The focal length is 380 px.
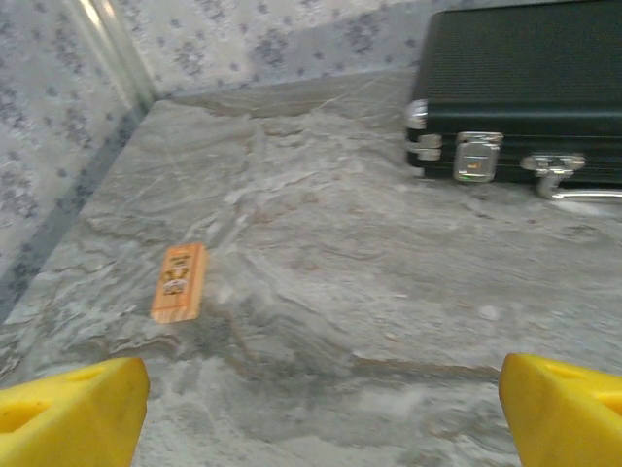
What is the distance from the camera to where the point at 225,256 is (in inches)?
11.87

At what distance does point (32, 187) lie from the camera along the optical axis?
0.381m

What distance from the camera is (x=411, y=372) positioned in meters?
0.216

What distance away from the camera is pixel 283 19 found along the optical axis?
0.463 m

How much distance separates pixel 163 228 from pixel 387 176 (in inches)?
7.97

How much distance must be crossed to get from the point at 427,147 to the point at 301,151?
5.43 inches

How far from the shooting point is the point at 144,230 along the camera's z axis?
1.119 ft

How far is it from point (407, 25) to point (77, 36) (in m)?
0.394

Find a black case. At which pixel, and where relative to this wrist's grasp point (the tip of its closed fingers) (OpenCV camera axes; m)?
(526, 88), offset (0.146, -0.137, 0.172)

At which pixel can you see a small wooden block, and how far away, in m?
(179, 282), 0.274 m

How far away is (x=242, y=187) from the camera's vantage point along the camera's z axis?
35.7cm

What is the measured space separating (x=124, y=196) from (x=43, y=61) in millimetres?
176

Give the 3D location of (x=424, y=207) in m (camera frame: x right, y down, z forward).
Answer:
(0.085, -0.021, 0.299)

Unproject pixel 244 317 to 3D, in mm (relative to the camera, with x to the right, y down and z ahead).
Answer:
(-49, 57, 260)

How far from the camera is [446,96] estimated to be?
0.273 m

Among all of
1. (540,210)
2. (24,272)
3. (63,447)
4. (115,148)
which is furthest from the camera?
(115,148)

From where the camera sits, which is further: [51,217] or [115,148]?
[115,148]

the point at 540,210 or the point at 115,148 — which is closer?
the point at 540,210

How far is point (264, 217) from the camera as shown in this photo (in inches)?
12.75
